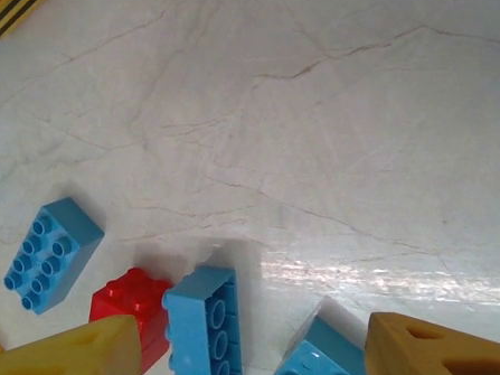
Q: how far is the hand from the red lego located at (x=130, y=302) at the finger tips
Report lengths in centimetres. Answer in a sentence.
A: From the end effector fingertips to the red lego located at (x=130, y=302) it is 13.3 cm.
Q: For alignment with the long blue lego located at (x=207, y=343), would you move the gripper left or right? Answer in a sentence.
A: From the hand's current position, the long blue lego located at (x=207, y=343) is to the left.
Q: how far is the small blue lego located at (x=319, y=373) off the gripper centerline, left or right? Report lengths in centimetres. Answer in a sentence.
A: To line the gripper up with the small blue lego located at (x=319, y=373), it needs to move 3.0 cm right.
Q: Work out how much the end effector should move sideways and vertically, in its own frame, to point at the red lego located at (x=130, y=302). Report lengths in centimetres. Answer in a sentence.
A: The sideways and vertical offset from the gripper's axis to the red lego located at (x=130, y=302) is 5.7 cm left and 7.7 cm down.
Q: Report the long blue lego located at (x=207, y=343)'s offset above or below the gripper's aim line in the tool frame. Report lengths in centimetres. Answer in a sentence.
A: The TCP, moving up or down in gripper coordinates to center on the long blue lego located at (x=207, y=343), needs to go 7.7 cm down.
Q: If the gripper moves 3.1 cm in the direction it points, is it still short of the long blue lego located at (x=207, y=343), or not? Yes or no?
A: yes
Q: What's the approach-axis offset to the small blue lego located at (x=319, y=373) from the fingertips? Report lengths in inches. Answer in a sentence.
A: Along where the gripper points, the separation between its tips and the small blue lego located at (x=319, y=373) is 2.3 in.
